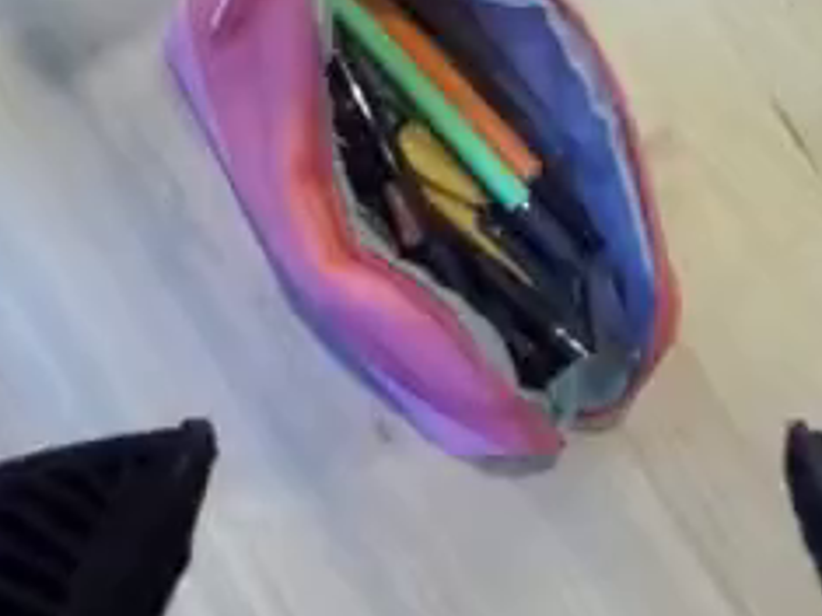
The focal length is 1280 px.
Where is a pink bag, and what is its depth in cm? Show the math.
Position in the image: (407, 334)
Edge pixels: (264, 241), (605, 63)
Apparent size = √((605 - 264)² + (241 - 63)²) = 385 px
Real size ≈ 12.5 cm
Depth = focal length × real size / apparent size = 1280 × 12.5 / 385 = 41.6 cm
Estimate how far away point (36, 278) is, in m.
0.460
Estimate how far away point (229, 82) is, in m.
0.446
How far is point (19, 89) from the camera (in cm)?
47.6
